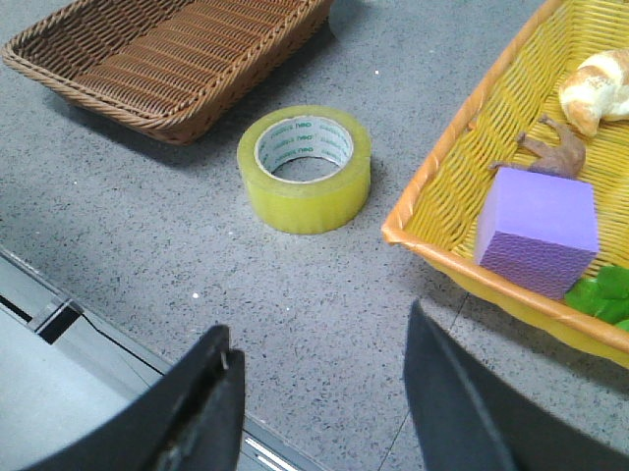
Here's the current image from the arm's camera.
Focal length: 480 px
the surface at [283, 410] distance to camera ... 31.7cm
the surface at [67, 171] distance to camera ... 46.8cm
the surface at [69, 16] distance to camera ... 52.9cm
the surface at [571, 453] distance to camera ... 6.2cm
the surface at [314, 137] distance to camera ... 44.2cm
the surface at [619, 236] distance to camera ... 37.4cm
